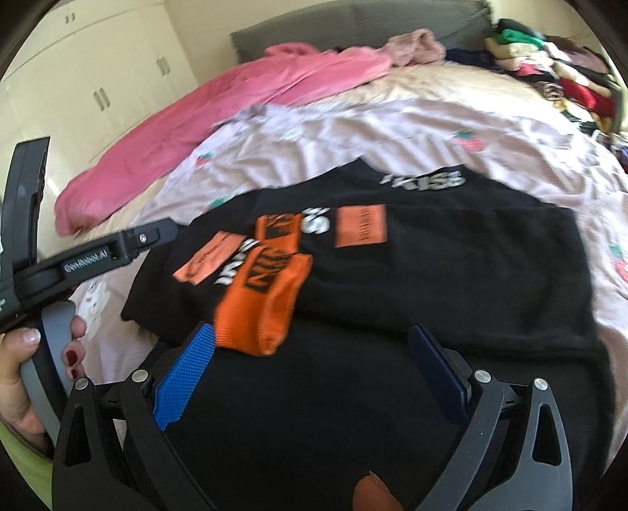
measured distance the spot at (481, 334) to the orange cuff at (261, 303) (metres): 0.16
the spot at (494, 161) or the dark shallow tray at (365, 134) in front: not in frame
